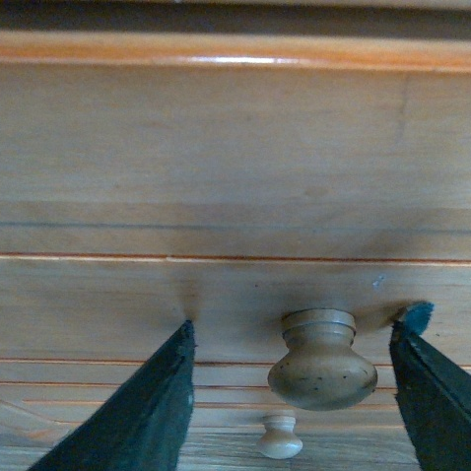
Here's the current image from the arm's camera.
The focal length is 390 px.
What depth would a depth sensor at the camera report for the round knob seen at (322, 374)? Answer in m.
0.083 metres
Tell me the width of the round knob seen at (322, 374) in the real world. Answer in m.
0.019 metres
